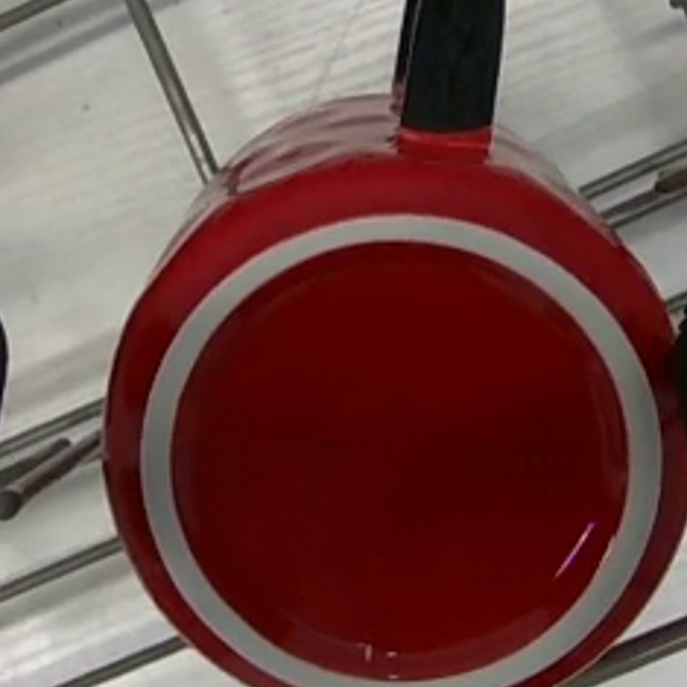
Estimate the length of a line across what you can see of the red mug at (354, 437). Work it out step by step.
Physical span ≈ 8.0 cm
Edges: (163, 613), (598, 213)
Span in the image = √((598 − 163)² + (613 − 213)²) = 591 px
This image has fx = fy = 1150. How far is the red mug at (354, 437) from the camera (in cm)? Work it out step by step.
Distance = focal length × physical span ÷ span in the image = 1150 × 8.0 ÷ 591 = 15.6 cm
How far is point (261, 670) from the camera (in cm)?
15.7
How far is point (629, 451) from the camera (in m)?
0.15
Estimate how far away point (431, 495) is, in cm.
15.5
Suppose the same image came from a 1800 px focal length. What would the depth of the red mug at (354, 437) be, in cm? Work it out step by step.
Distance = focal length × physical span ÷ span in the image = 1800 × 8.0 ÷ 591 = 24.4 cm
